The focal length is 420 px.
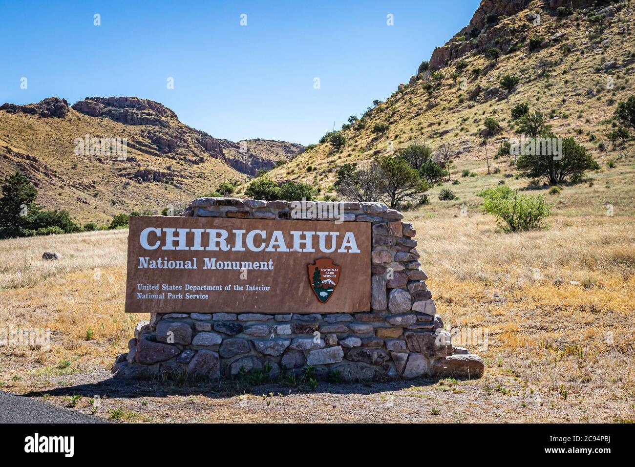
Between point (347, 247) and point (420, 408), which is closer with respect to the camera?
point (420, 408)

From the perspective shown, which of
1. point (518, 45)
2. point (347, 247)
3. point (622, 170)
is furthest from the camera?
point (518, 45)

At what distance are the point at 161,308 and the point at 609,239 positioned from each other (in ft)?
43.8

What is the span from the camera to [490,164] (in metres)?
38.8

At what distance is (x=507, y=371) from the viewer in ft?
22.1

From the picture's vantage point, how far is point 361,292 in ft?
20.9

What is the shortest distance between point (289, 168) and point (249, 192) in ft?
74.9

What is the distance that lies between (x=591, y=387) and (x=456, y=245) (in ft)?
32.3

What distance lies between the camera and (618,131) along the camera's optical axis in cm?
3516

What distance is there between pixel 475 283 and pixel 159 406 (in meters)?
9.45

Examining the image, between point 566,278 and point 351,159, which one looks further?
point 351,159

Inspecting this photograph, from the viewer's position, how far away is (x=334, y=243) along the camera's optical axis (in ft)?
21.2

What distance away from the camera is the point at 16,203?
128ft

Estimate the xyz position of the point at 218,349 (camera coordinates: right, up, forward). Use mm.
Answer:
(-1394, -1627, 5949)

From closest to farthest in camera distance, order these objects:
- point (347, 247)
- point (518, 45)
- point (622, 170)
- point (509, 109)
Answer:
1. point (347, 247)
2. point (622, 170)
3. point (509, 109)
4. point (518, 45)

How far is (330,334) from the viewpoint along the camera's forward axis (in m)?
6.16

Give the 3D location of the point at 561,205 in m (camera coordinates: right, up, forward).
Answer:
(12.96, 1.49, 22.53)

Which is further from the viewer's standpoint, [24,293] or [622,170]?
[622,170]

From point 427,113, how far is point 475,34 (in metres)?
30.0

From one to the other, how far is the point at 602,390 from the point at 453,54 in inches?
3271

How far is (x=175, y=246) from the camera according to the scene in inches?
242

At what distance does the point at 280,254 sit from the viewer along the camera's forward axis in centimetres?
632

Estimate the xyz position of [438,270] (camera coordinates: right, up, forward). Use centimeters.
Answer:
(382, -116, 1336)
